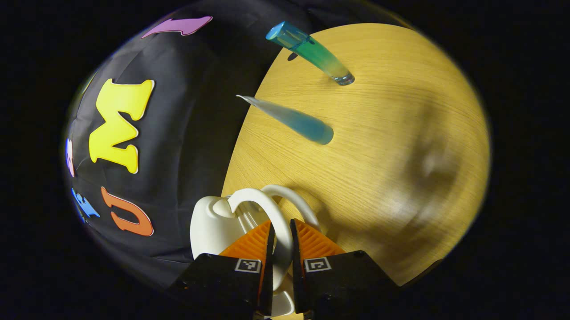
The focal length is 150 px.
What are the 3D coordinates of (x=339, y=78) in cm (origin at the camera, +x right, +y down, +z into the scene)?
(7.9, -13.5, 15.7)

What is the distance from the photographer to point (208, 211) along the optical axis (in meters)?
0.146

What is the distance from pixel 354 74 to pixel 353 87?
0.103ft

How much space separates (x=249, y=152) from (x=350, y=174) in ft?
0.951

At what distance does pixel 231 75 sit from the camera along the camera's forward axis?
39.1 cm

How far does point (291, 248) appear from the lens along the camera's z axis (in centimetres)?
9.0

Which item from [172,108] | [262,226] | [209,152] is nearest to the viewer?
[262,226]

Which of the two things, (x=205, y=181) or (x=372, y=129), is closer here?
(x=372, y=129)

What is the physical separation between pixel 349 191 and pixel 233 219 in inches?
5.68

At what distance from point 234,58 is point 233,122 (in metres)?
0.290

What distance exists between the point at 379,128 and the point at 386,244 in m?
0.149

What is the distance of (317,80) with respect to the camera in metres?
0.216

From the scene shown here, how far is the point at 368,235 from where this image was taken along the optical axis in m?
0.117

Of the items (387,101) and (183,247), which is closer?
(387,101)

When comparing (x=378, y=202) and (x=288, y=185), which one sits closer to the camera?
(x=378, y=202)

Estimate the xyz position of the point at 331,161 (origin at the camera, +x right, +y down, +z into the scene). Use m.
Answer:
(0.062, 0.000, 0.177)

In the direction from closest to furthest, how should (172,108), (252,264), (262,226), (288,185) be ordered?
(252,264)
(262,226)
(288,185)
(172,108)

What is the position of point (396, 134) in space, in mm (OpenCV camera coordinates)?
(120, -33, 114)

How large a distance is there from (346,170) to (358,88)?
0.132 metres

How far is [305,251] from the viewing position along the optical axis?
0.262 feet

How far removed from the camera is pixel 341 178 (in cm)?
16.2

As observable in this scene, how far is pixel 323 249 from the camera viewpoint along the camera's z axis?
0.080 meters

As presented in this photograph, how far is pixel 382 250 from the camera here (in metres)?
0.096
